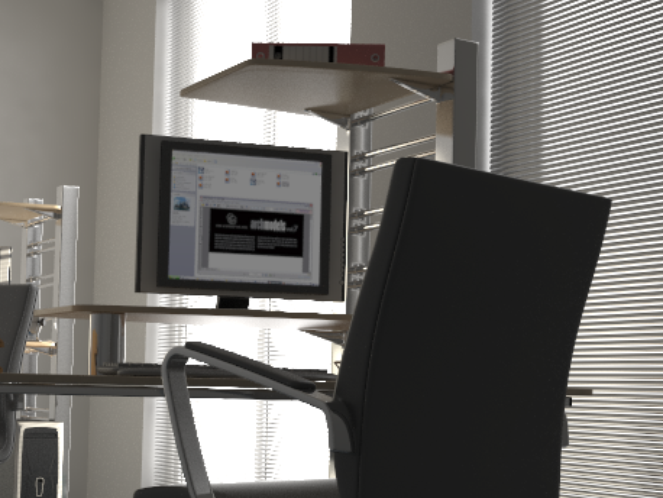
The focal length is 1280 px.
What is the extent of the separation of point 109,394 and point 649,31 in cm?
212

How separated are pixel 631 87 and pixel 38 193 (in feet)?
14.2

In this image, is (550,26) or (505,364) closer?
(505,364)

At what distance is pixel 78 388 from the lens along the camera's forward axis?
100 inches

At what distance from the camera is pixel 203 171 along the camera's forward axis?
10.1ft

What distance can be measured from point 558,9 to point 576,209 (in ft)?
7.56

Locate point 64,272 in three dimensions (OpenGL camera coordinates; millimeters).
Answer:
(-1139, -103, -5459)

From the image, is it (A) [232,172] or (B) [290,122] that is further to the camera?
(B) [290,122]

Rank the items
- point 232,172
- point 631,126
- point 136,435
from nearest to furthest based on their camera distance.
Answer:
1. point 232,172
2. point 631,126
3. point 136,435

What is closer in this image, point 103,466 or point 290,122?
point 290,122

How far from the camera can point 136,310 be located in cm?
280

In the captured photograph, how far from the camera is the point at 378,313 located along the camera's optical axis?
72.0 inches

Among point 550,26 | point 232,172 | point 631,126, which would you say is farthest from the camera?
point 550,26

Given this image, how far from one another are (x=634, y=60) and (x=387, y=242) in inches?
91.1

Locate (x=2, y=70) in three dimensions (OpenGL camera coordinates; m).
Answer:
(-1.87, 1.01, -7.33)

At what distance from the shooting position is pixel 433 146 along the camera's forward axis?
465 cm

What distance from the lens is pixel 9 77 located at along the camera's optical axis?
7345 mm

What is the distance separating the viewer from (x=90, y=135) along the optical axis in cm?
757

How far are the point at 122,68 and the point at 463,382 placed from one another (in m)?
5.69

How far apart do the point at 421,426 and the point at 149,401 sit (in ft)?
16.4

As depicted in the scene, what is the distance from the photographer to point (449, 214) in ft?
6.11

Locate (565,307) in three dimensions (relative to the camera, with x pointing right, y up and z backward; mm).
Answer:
(384, -97, -2115)

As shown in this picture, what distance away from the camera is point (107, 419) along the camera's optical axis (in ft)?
23.5
